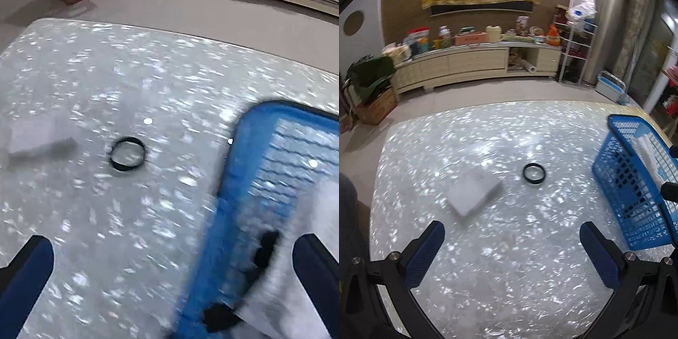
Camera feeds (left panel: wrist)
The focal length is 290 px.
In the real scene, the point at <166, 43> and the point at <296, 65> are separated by 21.6 centimeters, point to point.
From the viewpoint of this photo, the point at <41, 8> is 136.9 centimeters away.
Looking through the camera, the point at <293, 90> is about 37.9 centimeters away.
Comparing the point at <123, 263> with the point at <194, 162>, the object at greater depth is the point at <194, 162>.
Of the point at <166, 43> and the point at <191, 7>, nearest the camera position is the point at <166, 43>.
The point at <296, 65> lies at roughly 40.8 centimeters from the camera.
